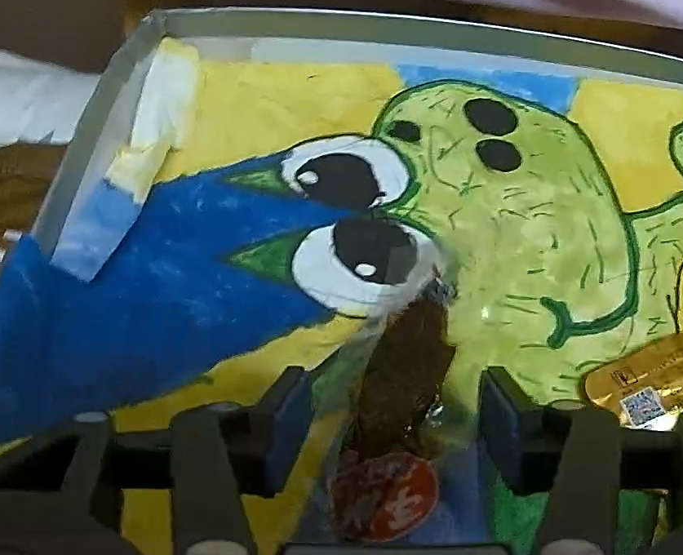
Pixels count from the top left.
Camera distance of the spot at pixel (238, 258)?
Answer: 22 centimetres
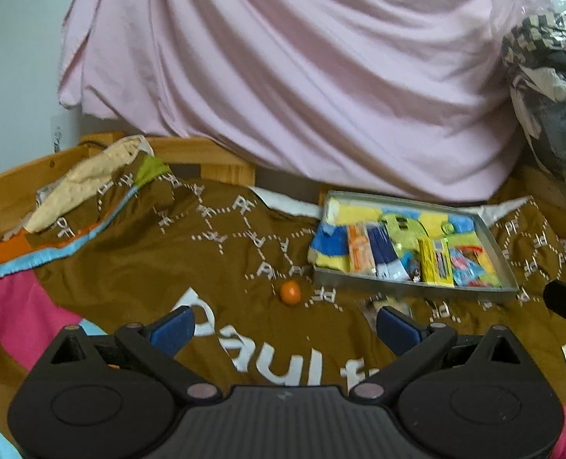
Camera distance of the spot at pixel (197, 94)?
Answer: 54 centimetres
